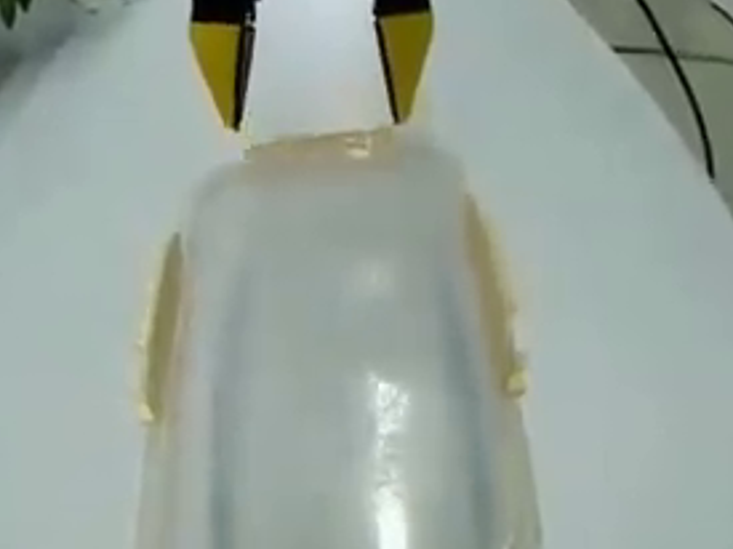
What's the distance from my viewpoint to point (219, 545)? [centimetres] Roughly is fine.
around 20 centimetres
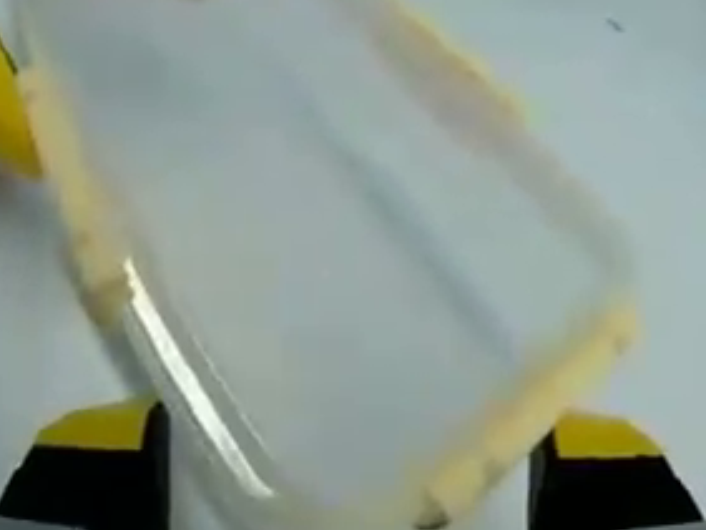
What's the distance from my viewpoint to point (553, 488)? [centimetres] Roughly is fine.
around 8 centimetres
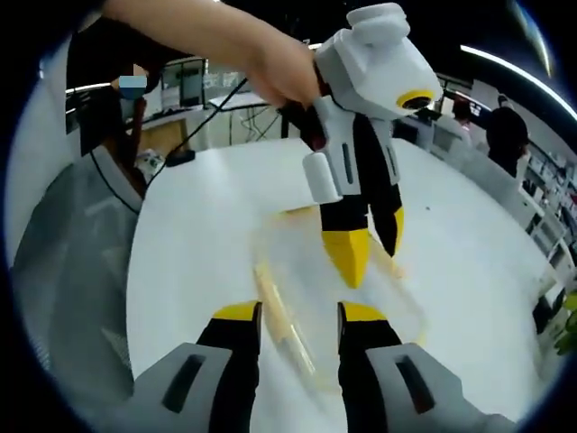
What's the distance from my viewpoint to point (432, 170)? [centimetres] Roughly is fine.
around 59 centimetres
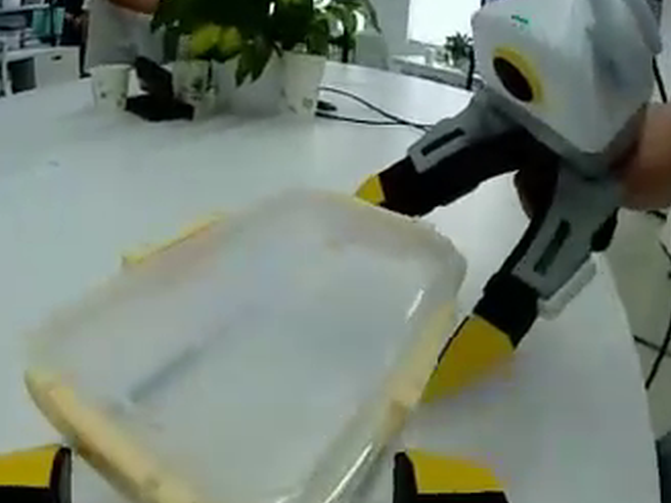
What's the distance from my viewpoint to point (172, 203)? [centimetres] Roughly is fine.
around 36 centimetres
